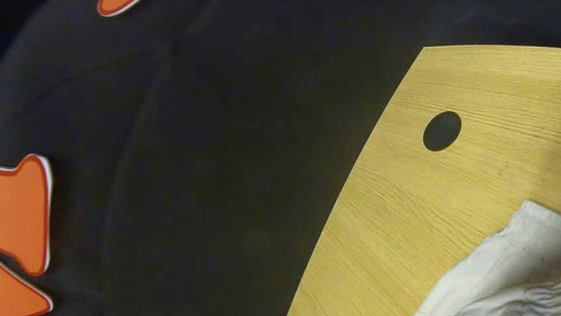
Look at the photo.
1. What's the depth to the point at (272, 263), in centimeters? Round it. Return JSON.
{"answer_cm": 44}
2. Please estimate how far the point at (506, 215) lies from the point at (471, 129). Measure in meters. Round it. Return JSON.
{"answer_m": 0.12}
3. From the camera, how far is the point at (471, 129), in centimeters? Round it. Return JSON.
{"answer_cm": 28}
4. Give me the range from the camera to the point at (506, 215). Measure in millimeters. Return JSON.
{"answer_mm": 203}
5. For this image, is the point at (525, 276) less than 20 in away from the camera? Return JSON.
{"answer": true}
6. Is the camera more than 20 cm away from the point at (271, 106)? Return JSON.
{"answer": true}
